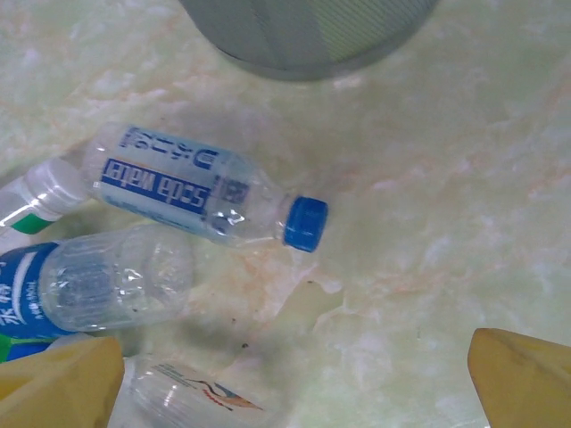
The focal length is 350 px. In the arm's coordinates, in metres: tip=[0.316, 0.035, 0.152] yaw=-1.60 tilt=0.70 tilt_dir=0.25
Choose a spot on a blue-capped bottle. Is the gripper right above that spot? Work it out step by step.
Blue-capped bottle: pixel (205, 191)
Going straight down, the gripper lands at: (343, 317)
Gap right in the picture ≈ -0.069 m
Gap up in the picture ≈ 0.075 m
Picture right, in the arm's axes = (cos(yaw), sin(yaw)) = (cos(-1.60), sin(-1.60)) = (-0.029, -1.000)
Picture up, in the arm's axes = (-sin(yaw), cos(yaw)) = (1.000, -0.029)
Move = gap right × picture right + gap up × picture up = -0.069 × (-0.029, -1.000) + 0.075 × (1.000, -0.029) = (0.077, 0.067) m
Target = tip + move = (0.316, 0.035) + (0.077, 0.067) = (0.393, 0.102) m
Distance to move = √(0.077² + 0.067²) = 0.102 m
Lined up (within 0.02 m)? 0.102 ≥ 0.02, so no
